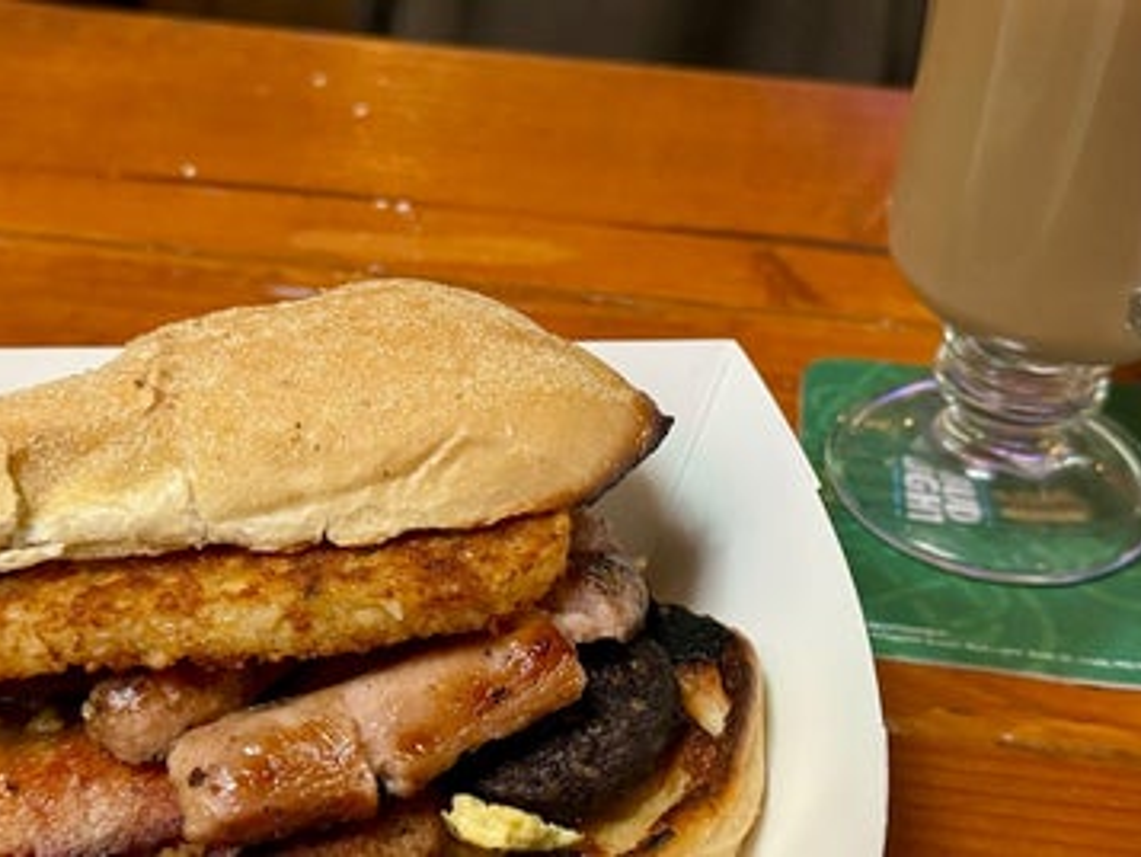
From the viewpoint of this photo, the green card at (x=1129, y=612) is 48.7 cm away.
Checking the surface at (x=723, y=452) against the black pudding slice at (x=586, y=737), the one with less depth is the black pudding slice at (x=586, y=737).
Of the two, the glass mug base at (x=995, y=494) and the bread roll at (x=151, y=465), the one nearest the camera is the bread roll.
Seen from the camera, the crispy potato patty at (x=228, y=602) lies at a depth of 40.0 cm.
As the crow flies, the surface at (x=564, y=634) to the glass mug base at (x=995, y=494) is 14.6 cm.
